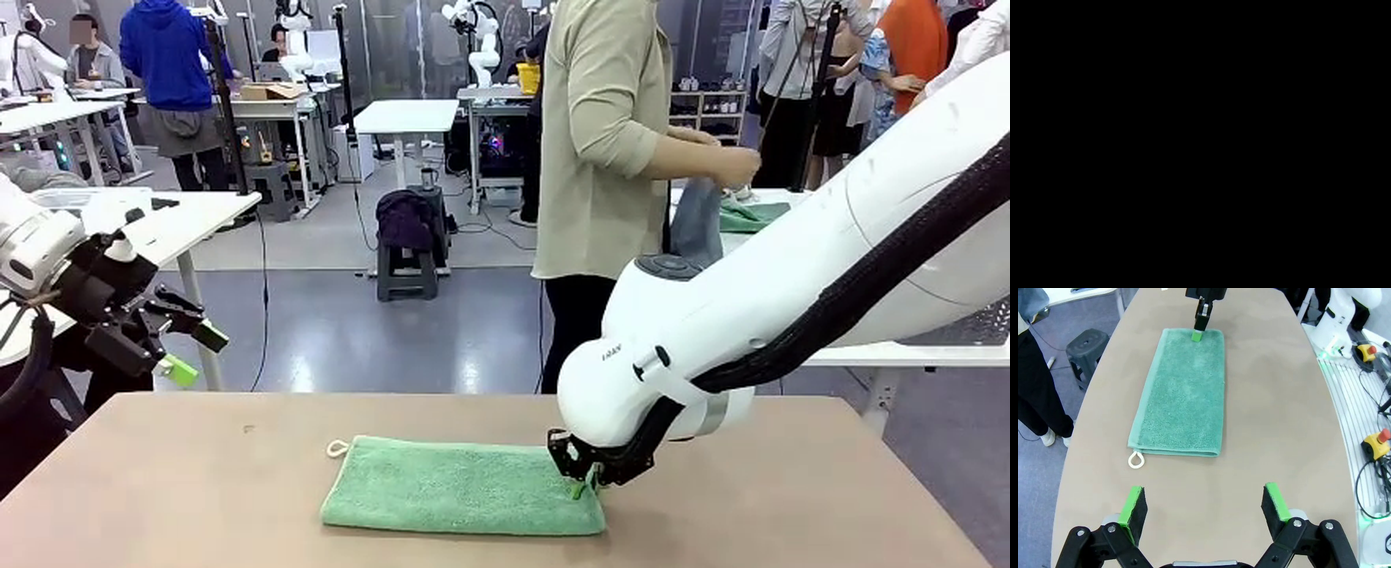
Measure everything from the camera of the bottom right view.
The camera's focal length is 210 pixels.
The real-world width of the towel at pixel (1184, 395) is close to 17.2 cm.
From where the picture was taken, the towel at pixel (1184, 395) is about 43.6 cm away.
